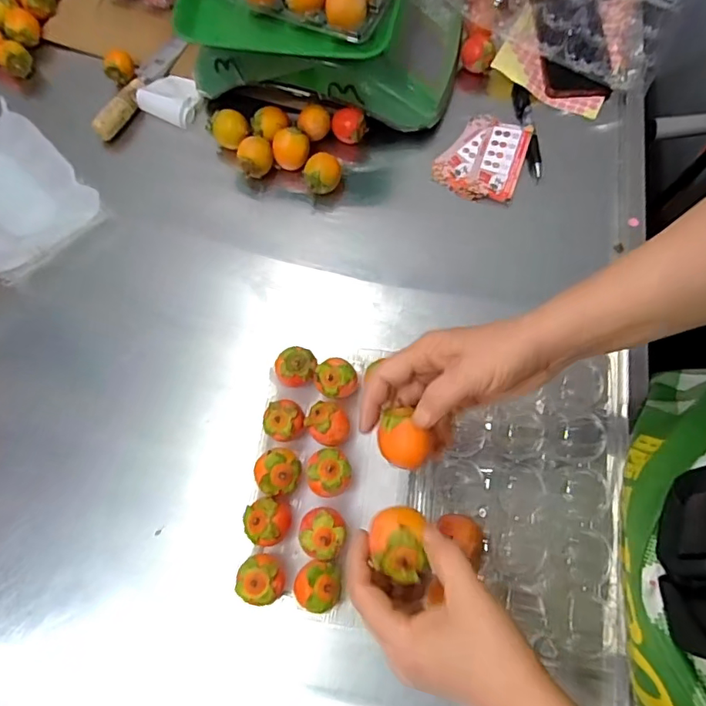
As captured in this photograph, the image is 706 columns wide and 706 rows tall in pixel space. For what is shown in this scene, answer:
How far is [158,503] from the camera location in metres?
0.484

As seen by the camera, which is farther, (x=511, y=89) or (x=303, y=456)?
(x=511, y=89)

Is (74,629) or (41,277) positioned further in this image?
(41,277)

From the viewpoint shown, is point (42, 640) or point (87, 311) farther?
point (87, 311)

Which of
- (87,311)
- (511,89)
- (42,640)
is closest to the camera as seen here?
(42,640)

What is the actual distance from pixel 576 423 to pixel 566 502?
0.066m

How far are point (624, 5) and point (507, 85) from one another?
177 millimetres

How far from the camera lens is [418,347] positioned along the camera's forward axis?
0.351 m

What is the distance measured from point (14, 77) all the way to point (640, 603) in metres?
0.834

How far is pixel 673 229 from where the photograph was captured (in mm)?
323

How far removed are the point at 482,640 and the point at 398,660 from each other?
0.049 m

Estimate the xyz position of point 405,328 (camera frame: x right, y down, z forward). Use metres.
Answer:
(0.052, -0.024, 0.513)

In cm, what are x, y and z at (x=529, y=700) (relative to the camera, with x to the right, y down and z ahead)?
(9.0, 17.8, 26.3)

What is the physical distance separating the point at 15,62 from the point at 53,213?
0.204 metres

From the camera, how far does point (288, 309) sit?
1.745ft

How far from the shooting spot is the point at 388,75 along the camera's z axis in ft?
1.783

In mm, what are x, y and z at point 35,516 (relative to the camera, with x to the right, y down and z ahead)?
(-289, 149, 469)

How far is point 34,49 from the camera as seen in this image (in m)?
0.643

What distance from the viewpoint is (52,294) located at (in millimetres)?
529

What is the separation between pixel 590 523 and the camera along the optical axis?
392mm

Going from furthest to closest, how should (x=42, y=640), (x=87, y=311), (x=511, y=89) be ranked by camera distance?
(x=511, y=89)
(x=87, y=311)
(x=42, y=640)

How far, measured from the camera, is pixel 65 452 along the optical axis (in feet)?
1.615

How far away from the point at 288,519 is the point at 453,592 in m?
0.171
